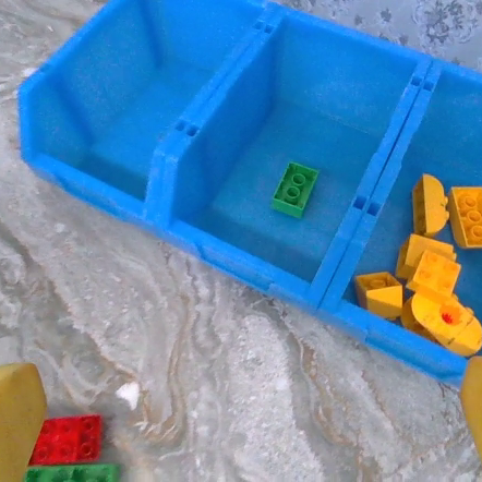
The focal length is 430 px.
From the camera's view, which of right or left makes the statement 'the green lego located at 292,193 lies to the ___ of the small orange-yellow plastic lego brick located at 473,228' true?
Left.

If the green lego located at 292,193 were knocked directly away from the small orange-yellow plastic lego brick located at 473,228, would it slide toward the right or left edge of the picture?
Left.

